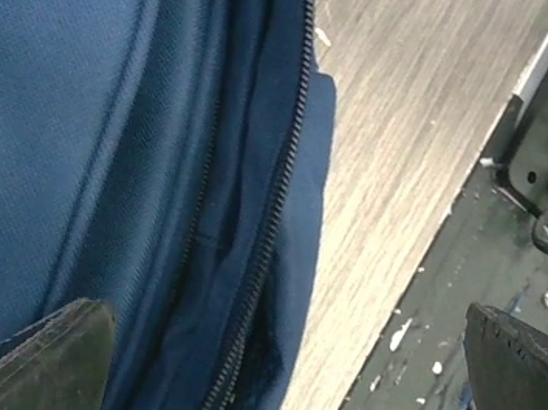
What depth would a depth sensor at the camera report for the spot at pixel (146, 386)? Give it in mm. Answer in a sentence.

The spot at pixel (146, 386) appears at a camera distance of 178 mm.

Looking at this photo, what's the depth of the spot at pixel (411, 234)? Give it in mm. Answer in a sentence.

The distance between the camera and the spot at pixel (411, 234) comes out to 276 mm.

So how far away from us is the spot at pixel (445, 375) in this picture? Give it in mm. Answer in a sentence.

The picture puts the spot at pixel (445, 375) at a depth of 286 mm.

Does the spot at pixel (392, 28) lie farther from the camera than the spot at pixel (271, 344)? Reply YES or NO.

YES.

